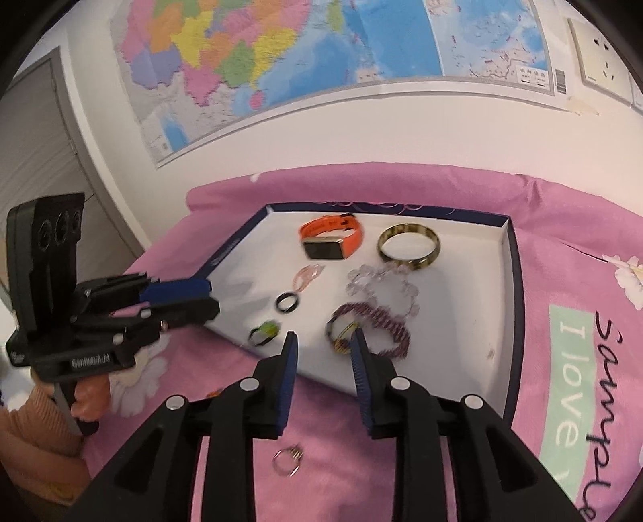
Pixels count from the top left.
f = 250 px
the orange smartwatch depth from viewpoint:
23.5cm
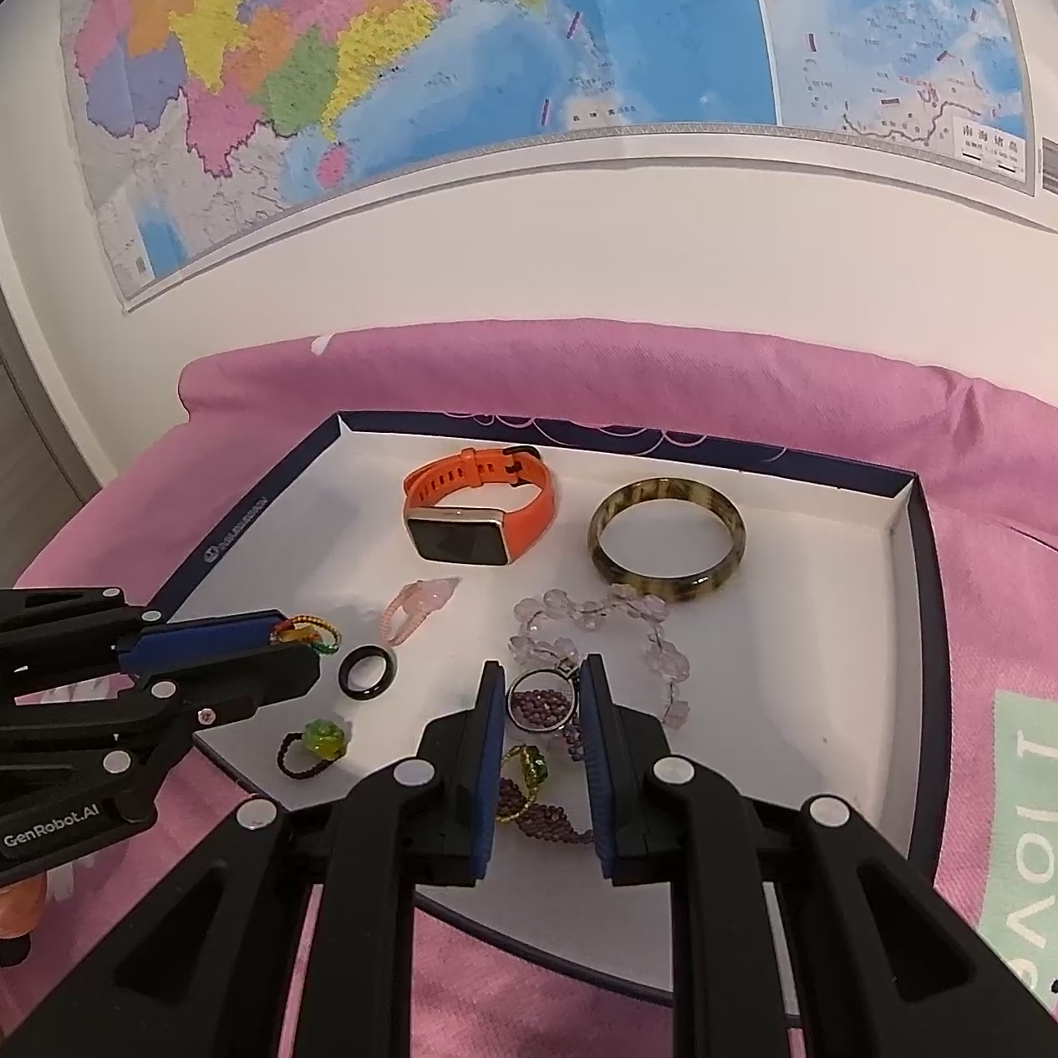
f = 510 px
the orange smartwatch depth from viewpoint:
20.0cm
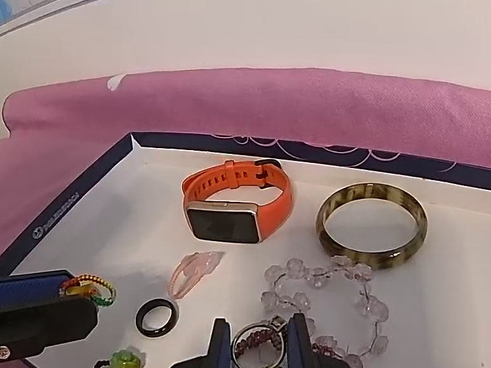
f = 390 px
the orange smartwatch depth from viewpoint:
21.4cm
